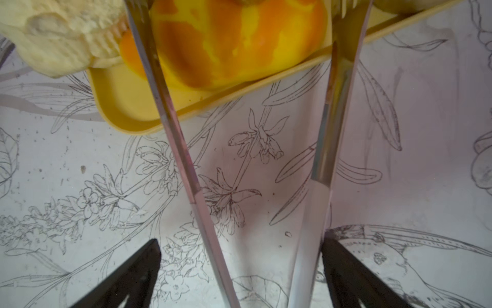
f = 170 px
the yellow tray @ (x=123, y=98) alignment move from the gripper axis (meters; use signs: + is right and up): [-0.093, 0.062]
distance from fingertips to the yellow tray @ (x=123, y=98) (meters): 0.133
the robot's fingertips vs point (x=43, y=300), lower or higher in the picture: higher
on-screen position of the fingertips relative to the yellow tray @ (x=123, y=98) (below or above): below
